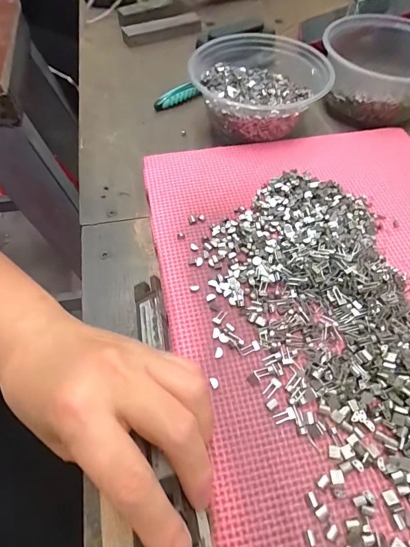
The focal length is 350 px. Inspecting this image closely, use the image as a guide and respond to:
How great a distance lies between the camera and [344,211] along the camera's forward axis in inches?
10.96

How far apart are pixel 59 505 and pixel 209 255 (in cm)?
24.0

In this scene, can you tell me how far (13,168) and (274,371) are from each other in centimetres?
58.8

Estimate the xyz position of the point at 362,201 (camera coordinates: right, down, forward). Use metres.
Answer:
(0.132, -0.060, 0.292)

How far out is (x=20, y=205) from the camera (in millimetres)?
668

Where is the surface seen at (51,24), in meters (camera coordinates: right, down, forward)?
(-0.334, -0.540, 0.756)

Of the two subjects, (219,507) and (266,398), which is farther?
(266,398)

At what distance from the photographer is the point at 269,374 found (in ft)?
0.704

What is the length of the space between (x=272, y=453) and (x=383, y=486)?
5.9 cm

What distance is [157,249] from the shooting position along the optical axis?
26.9cm

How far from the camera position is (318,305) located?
9.41 inches

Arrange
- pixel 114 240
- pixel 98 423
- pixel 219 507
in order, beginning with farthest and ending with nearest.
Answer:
pixel 114 240
pixel 219 507
pixel 98 423

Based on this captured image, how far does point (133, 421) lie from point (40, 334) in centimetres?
7.4

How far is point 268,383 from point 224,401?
2.9 centimetres

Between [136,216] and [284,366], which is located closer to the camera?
[284,366]

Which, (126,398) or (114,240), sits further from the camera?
(114,240)

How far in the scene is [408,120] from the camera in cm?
37.1

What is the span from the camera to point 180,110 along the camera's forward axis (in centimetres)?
39.4

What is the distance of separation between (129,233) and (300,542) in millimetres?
234

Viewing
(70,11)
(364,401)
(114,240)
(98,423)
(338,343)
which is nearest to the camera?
(98,423)

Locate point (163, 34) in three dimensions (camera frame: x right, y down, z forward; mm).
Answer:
(-57, -328, 478)

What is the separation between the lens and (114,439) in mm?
144

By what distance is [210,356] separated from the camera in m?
0.221
